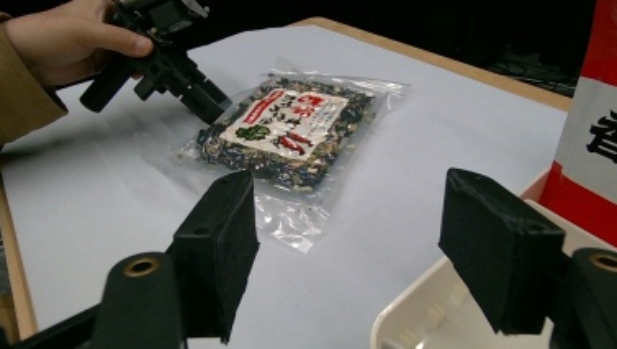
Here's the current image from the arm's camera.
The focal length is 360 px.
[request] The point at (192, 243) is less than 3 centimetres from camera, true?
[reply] No.
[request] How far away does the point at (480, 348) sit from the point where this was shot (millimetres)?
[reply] About 207 millimetres.
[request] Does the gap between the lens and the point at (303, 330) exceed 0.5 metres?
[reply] No.
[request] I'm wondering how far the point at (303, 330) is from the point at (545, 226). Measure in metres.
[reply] About 0.187 metres.
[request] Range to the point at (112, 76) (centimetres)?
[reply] About 37.7 centimetres.
